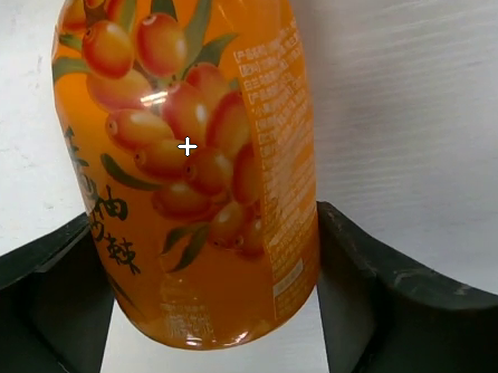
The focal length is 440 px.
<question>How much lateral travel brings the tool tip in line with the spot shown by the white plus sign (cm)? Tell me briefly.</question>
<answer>0.4 cm left, approximately.</answer>
